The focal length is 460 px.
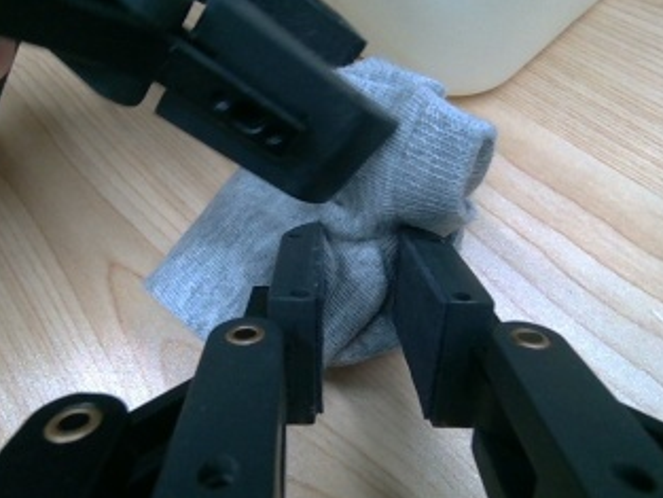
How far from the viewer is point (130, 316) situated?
0.12 metres

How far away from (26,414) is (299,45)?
0.11 meters

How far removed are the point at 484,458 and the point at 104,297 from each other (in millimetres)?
105

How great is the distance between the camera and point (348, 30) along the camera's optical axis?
13.1 cm

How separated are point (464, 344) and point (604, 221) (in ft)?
0.27

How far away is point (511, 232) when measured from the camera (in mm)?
130

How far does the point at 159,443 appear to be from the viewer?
6.4 cm

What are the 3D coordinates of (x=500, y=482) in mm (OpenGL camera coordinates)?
(24, -33, -65)

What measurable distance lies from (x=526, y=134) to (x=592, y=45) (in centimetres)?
5.2

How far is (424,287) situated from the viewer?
7.9cm

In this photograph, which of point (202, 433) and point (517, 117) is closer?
point (202, 433)

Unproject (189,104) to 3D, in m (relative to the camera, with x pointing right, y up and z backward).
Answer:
(-0.024, 0.025, -0.078)

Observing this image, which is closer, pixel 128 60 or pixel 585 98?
pixel 128 60

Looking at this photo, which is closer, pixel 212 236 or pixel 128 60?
pixel 128 60

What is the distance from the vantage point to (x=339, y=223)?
94 millimetres

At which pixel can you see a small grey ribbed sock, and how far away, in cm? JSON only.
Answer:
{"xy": [373, 223], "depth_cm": 9.2}

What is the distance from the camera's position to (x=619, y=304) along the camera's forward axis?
0.12m

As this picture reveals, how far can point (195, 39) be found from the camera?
2.82 inches
